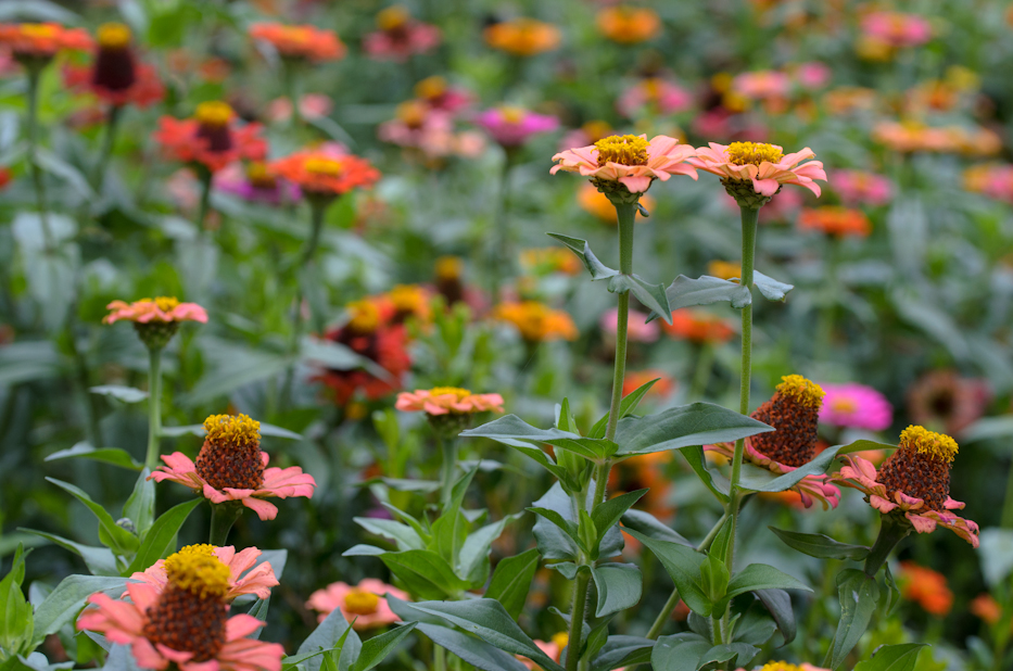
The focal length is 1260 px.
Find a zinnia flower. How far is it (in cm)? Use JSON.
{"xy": [184, 622], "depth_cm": 34.9}
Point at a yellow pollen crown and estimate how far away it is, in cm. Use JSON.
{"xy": [198, 573], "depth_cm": 35.1}
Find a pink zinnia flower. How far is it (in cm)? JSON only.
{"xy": [236, 467], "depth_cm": 41.2}
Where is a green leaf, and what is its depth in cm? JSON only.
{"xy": [684, 429], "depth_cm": 39.9}
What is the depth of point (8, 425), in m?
0.720
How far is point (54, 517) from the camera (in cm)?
71.4
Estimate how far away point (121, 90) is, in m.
0.763
